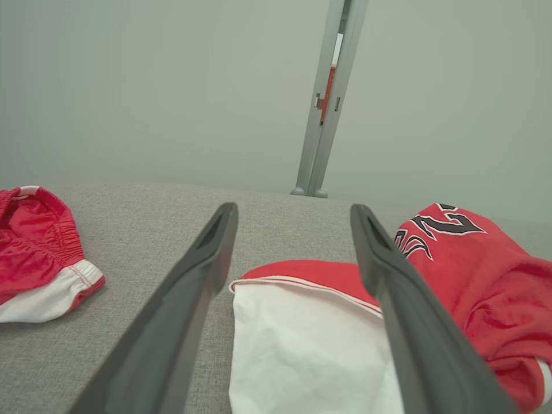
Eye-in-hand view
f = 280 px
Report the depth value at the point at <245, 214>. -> Roughly 39.3 centimeters from the viewpoint.
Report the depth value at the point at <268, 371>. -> Roughly 19.2 centimeters from the viewpoint.
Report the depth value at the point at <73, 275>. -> Roughly 22.7 centimeters from the viewpoint.
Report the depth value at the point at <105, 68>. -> Roughly 63.7 centimeters from the viewpoint.
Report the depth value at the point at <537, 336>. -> Roughly 21.3 centimeters from the viewpoint.
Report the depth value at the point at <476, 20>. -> Roughly 62.4 centimeters from the viewpoint.
